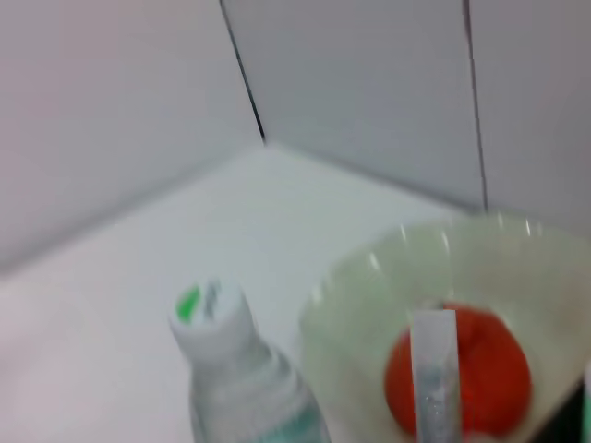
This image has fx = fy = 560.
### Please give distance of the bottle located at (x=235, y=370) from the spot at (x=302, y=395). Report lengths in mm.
It's about 40 millimeters.

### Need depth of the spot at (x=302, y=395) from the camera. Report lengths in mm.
Close to 256 millimeters.

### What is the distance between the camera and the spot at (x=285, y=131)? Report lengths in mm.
The camera is 798 millimeters from the spot at (x=285, y=131).

